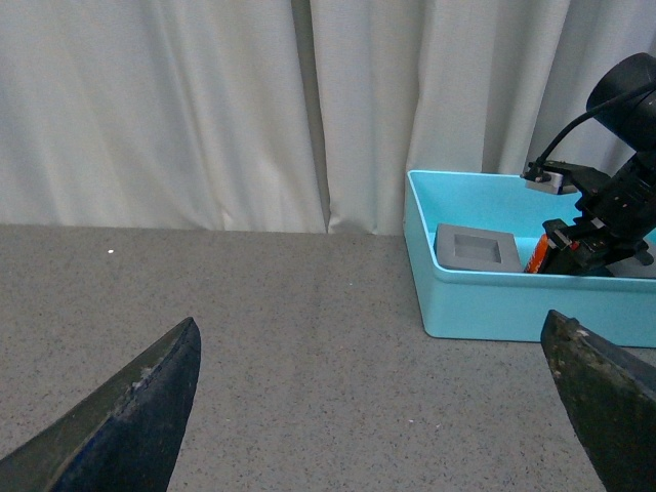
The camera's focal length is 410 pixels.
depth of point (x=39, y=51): 49.8cm
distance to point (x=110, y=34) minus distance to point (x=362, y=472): 15.3cm
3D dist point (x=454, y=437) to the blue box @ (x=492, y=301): 13.8cm
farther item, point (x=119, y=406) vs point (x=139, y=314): Point (x=139, y=314)
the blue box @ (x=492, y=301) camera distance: 41.6cm
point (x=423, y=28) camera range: 48.4cm
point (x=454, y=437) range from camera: 36.0cm
